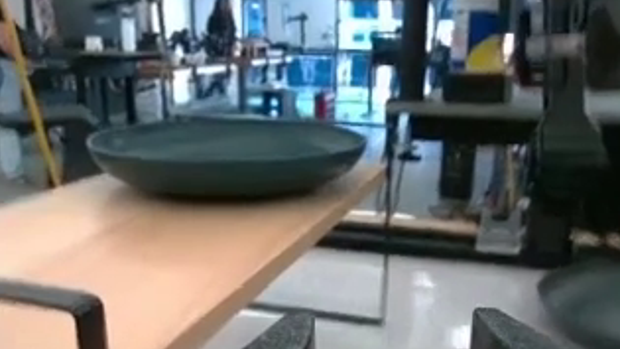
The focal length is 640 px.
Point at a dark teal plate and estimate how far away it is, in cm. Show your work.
Location: (248, 162)
Endpoints: (95, 158), (359, 158)
Apparent size = 359 - 95 = 264 px
Actual size ≈ 16.5 cm
Distance from the camera = focal length * actual size / apparent size = 640 * 16.5 / 264 = 40.0 cm
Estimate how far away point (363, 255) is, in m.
0.761
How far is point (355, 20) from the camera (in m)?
4.374
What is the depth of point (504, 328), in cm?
9.5
